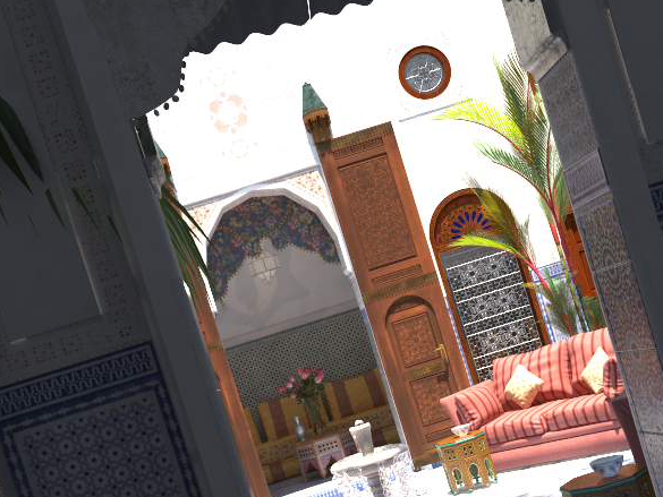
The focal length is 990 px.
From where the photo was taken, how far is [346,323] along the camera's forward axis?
9.69 meters

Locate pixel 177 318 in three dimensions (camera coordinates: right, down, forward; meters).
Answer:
(-0.37, 0.17, 2.41)

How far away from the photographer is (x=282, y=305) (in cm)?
966

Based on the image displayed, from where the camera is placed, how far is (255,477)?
7089 millimetres

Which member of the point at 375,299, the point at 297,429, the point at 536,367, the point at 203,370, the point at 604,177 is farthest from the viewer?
the point at 297,429

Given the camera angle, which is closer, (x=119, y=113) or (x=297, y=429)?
(x=119, y=113)

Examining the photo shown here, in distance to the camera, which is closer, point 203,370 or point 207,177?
point 203,370

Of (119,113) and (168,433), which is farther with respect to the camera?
(168,433)

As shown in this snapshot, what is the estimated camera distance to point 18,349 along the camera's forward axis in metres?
2.64

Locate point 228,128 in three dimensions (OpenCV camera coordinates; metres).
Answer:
(-0.76, -0.86, 7.49)

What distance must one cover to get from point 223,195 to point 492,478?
9.50 ft

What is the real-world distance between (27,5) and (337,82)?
195 inches

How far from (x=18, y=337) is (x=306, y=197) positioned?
4.91 m

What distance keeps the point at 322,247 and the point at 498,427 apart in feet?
7.28

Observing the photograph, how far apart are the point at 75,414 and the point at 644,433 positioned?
61.3 inches

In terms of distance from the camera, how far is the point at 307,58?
761cm

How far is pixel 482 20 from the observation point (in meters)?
7.76

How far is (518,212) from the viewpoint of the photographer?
759 centimetres

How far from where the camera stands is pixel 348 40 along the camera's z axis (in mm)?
7661

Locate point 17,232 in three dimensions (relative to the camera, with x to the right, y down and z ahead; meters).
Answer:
(-0.84, -0.04, 2.68)

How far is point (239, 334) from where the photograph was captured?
31.5 ft

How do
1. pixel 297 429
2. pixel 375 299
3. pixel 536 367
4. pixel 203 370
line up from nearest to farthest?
pixel 203 370, pixel 536 367, pixel 375 299, pixel 297 429

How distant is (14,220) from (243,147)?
4844 millimetres
